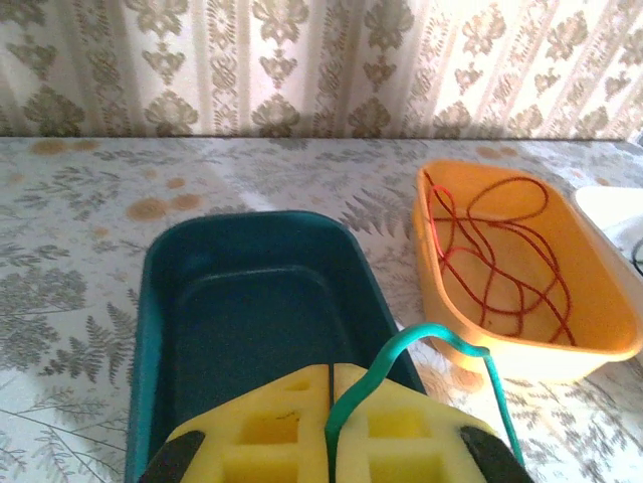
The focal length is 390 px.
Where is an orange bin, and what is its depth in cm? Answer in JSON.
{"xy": [604, 324], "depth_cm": 32.4}
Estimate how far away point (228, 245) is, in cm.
33.8
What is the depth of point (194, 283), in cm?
34.1
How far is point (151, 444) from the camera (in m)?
0.213
